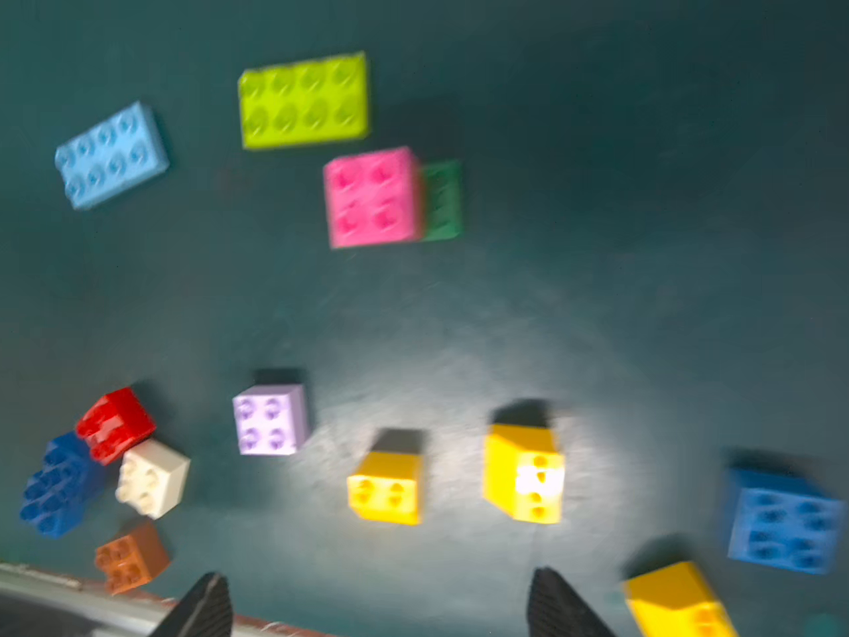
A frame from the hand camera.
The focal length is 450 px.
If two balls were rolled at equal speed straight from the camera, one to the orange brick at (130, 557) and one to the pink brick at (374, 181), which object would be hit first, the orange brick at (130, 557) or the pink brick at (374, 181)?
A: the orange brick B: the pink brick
B
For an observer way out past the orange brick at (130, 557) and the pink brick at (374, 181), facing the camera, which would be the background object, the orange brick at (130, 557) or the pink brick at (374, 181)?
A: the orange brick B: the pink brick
B
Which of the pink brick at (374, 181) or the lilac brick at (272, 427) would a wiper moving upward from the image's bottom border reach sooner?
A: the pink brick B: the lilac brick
B
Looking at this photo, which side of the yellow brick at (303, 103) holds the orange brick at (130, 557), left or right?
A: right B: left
B
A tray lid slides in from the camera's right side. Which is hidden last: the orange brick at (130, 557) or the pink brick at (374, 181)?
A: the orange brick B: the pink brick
A
